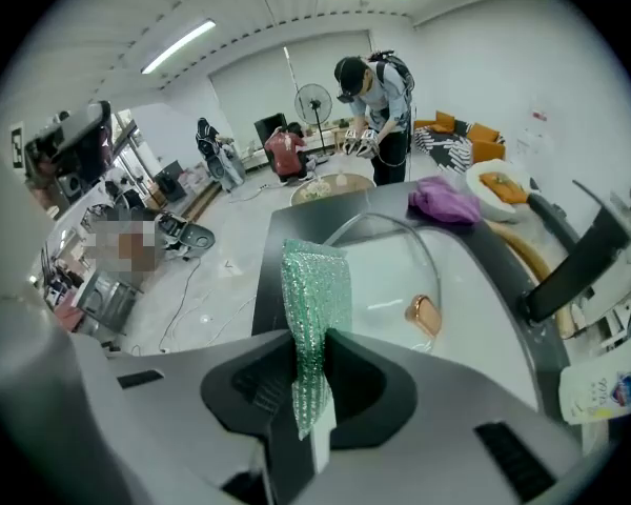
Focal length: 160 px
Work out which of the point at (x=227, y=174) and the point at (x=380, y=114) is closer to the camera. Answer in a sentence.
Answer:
Of the point at (x=227, y=174) and the point at (x=380, y=114), the camera is closer to the point at (x=380, y=114).
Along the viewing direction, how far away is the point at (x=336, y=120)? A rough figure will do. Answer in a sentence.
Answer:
Along the camera's viewing axis, the point at (x=336, y=120) is 3.1 metres out.
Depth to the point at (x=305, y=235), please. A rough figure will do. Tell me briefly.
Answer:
The point at (x=305, y=235) sits 0.3 metres from the camera.
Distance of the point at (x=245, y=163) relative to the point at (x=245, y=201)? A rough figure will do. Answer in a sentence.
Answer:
Between the point at (x=245, y=201) and the point at (x=245, y=163), the distance is 1.8 metres.
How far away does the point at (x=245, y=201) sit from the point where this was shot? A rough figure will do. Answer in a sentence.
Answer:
The picture puts the point at (x=245, y=201) at a depth of 2.5 metres.
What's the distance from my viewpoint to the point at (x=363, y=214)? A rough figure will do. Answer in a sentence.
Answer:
By my estimate, the point at (x=363, y=214) is 0.3 metres from the camera.
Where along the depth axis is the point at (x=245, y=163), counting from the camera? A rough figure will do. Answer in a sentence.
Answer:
By my estimate, the point at (x=245, y=163) is 3.5 metres from the camera.
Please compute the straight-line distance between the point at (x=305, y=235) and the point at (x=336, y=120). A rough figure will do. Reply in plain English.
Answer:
Straight-line distance, the point at (x=305, y=235) to the point at (x=336, y=120): 4.2 metres.
